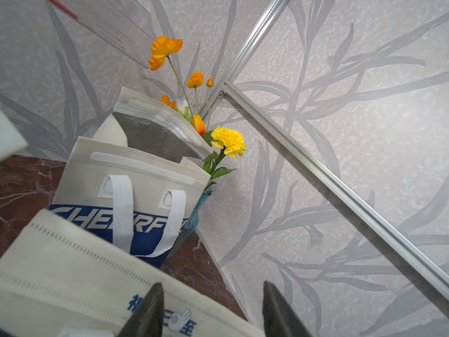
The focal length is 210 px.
Question: Fingertips to the white strap at (179,196): how far?
(1) 8.8 inches (2) 4.4 inches
Answer: 1

